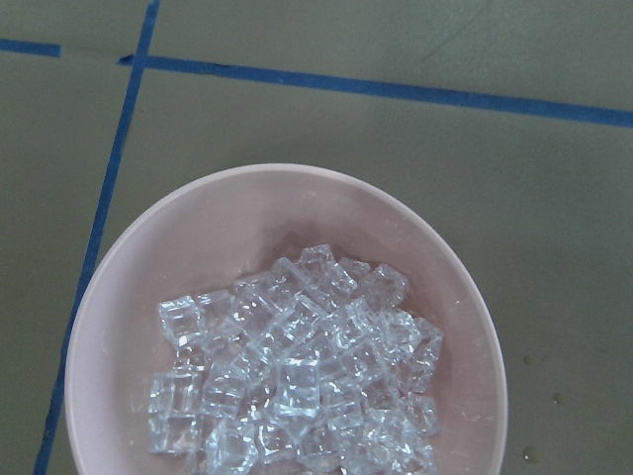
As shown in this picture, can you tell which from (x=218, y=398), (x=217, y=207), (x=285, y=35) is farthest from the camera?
(x=285, y=35)

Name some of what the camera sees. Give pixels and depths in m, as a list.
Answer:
- ice (298, 376): 0.242 m

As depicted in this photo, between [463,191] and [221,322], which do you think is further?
[463,191]

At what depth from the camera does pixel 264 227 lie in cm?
27.1

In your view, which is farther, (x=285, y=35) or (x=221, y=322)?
(x=285, y=35)

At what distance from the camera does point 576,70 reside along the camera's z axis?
0.933ft

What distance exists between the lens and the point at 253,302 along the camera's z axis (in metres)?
0.261

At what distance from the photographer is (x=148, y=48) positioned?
0.344 meters

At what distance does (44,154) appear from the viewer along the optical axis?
0.353 meters

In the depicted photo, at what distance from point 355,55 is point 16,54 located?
10.90 inches

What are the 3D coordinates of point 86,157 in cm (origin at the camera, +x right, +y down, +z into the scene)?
(-17.4, -5.9, 34.5)

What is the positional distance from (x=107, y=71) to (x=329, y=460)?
1.033 feet

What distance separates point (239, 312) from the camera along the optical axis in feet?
0.859

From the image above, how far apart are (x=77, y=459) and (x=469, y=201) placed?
0.257m

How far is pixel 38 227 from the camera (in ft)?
1.138

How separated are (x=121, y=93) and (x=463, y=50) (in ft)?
0.813

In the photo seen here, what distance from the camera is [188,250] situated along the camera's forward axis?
0.859 ft

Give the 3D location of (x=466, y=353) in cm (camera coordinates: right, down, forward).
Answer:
(7.0, 5.5, 21.5)
